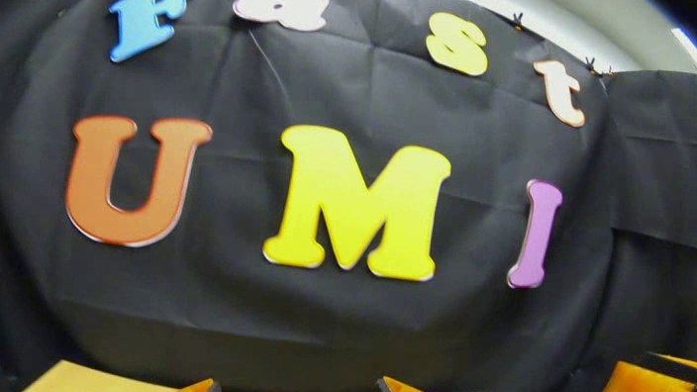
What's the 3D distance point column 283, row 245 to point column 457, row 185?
15.4in.

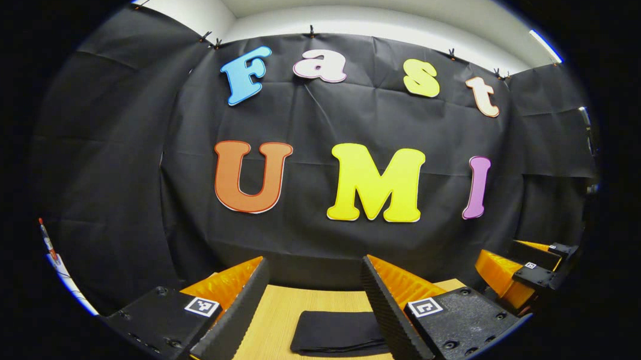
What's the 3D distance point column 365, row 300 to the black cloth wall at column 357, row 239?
11.4in.

